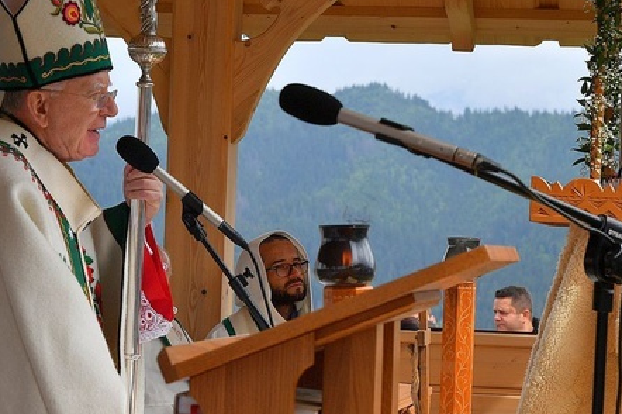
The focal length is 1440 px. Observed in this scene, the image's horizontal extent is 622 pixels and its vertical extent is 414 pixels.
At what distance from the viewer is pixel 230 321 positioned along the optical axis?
230 inches

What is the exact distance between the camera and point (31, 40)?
3387 mm

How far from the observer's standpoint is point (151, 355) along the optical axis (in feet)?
18.3

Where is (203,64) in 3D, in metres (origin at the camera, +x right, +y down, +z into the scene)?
(-0.47, -0.62, 6.24)

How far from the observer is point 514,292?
8069 millimetres

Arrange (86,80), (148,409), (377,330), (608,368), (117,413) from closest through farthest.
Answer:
(377,330) → (117,413) → (86,80) → (608,368) → (148,409)

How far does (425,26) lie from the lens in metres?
8.48

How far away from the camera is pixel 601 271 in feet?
7.46

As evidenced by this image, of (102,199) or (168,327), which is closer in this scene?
(168,327)

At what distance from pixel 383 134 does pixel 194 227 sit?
1048mm

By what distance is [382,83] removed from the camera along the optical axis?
16786 millimetres

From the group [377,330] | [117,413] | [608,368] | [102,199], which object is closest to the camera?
[377,330]

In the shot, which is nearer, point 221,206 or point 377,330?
point 377,330

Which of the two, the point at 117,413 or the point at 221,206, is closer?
the point at 117,413

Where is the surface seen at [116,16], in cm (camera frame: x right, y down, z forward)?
(-86, -84, 634)

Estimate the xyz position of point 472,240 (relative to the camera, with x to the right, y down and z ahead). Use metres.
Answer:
(0.40, 0.08, 3.63)

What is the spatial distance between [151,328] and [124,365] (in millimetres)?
361

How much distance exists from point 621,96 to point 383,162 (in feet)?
34.5

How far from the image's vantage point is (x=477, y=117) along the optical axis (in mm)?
15575

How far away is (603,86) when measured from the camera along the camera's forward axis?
4.91 m

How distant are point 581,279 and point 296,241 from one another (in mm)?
1517

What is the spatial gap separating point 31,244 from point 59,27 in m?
0.71

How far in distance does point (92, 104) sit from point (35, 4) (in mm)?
283
